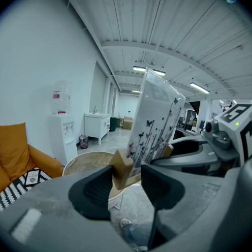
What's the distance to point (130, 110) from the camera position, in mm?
4793 millimetres
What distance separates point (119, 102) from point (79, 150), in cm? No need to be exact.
399 centimetres
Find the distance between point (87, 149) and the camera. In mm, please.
1534 millimetres
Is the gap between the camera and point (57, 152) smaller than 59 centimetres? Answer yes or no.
no
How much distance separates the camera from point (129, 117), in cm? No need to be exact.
419 centimetres
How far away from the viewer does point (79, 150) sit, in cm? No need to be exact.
143 centimetres
